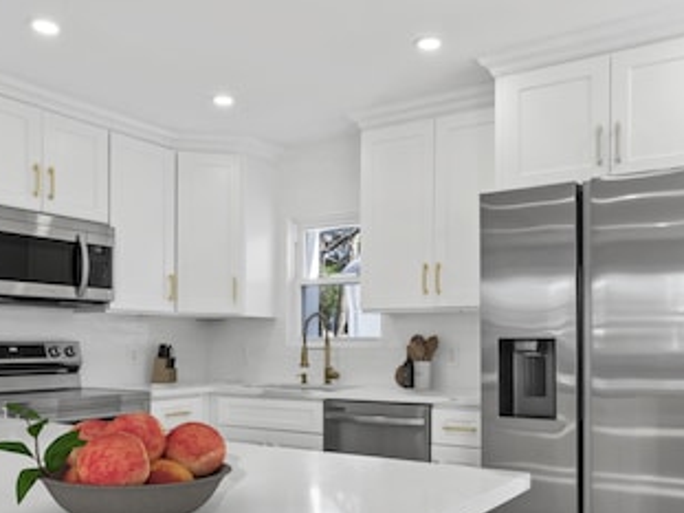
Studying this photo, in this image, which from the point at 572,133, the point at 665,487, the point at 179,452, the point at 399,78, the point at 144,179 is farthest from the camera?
the point at 144,179

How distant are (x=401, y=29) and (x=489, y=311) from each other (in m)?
1.18

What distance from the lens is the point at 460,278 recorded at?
3472 mm

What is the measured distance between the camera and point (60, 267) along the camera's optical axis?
3648mm

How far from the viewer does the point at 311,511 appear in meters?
1.00

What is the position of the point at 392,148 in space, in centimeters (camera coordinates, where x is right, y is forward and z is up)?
(27, 378, 55)

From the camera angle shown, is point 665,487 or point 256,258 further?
point 256,258

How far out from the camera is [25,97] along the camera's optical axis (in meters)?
3.62

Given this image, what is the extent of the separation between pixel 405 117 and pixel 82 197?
1740 mm

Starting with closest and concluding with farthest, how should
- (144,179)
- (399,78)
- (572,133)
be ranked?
(572,133) < (399,78) < (144,179)

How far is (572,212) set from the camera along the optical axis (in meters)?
2.68

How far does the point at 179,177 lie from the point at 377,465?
330 centimetres

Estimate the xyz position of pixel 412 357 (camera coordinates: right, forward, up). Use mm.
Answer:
(393, 3816, -565)

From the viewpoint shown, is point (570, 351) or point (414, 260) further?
point (414, 260)

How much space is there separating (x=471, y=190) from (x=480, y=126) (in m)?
0.31

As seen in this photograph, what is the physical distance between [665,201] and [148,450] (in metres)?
2.15

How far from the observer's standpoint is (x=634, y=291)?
250 cm

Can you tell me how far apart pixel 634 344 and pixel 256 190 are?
8.86ft

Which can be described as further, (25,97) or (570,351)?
(25,97)

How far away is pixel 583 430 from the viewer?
2.56m

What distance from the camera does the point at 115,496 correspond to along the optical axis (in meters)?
0.86

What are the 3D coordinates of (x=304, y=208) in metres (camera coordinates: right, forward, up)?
(-0.23, 4.59, 0.29)

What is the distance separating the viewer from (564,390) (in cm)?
261
